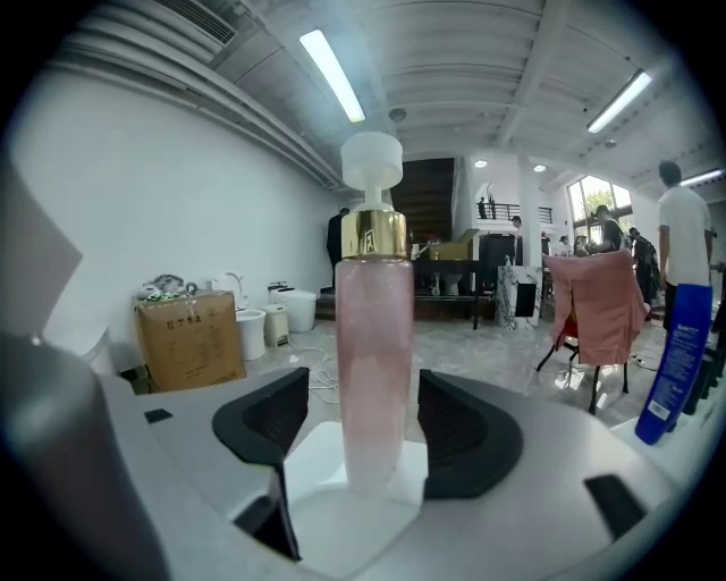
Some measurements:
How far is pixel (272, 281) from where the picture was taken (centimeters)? Maybe 227.7 centimeters.
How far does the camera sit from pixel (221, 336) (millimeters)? It's roughly 851 millimeters from the lens.
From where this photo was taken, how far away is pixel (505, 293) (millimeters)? It's about 1947 millimeters away.
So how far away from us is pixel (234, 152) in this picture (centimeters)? I'd say 145.9 centimeters.
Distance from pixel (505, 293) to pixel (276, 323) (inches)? Around 111.6 inches.
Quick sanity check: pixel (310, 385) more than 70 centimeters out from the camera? yes
